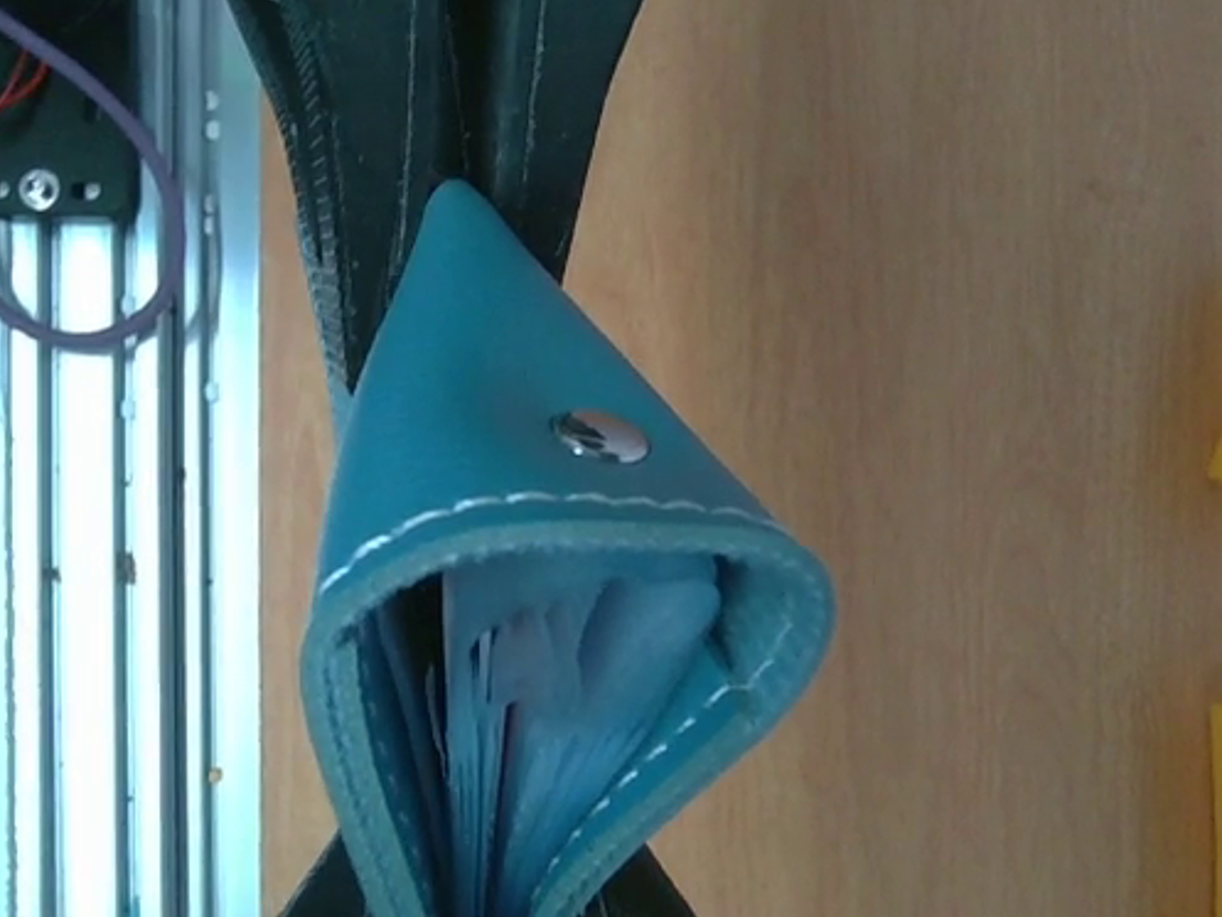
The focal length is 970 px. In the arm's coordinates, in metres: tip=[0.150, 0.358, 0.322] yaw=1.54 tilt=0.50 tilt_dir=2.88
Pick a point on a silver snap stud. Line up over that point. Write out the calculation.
Silver snap stud: pixel (596, 433)
Going straight down, the gripper lands at: (395, 607)
Offset right in the image ≈ 0.005 m
Offset up in the image ≈ 0.037 m
Image right, in the arm's axes = (cos(yaw), sin(yaw)) = (cos(1.54), sin(1.54)) = (0.031, 1.000)
Image up, in the arm's axes = (-sin(yaw), cos(yaw)) = (-1.000, 0.031)
Move = offset right * image right + offset up * image up = 0.005 * (0.031, 1.000) + 0.037 * (-1.000, 0.031) = (-0.037, 0.006) m
Target = tip + move = (0.150, 0.358) + (-0.037, 0.006) = (0.113, 0.364) m
Length of the move = sqrt((-0.037)^2 + 0.006^2) = 0.037 m
Lined up before moving (within 0.02 m)? 0.037 >= 0.02, so no
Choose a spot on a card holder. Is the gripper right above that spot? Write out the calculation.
Card holder: pixel (564, 623)
Going straight down, the gripper lands at: (395, 607)
Offset right in the image ≈ 0.004 m
Offset up in the image ≈ 0.023 m
Image right, in the arm's axes = (cos(yaw), sin(yaw)) = (cos(1.54), sin(1.54)) = (0.031, 1.000)
Image up, in the arm's axes = (-sin(yaw), cos(yaw)) = (-1.000, 0.031)
Move = offset right * image right + offset up * image up = 0.004 * (0.031, 1.000) + 0.023 * (-1.000, 0.031) = (-0.023, 0.005) m
Target = tip + move = (0.150, 0.358) + (-0.023, 0.005) = (0.127, 0.363) m
Length of the move = sqrt((-0.023)^2 + 0.005^2) = 0.024 m
Lined up (within 0.02 m)? 0.024 >= 0.02, so no
